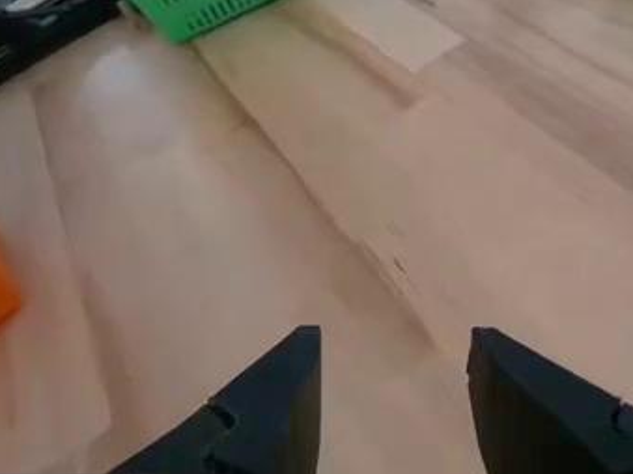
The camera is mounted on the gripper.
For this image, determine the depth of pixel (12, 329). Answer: Maybe 344 millimeters.
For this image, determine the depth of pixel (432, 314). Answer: Maybe 258 millimeters.
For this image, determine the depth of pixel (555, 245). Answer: Maybe 258 millimeters.
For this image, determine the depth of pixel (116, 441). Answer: Maybe 272 millimeters.
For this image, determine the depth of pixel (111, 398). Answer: Maybe 289 millimeters.
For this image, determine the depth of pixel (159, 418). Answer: Maybe 272 millimeters.
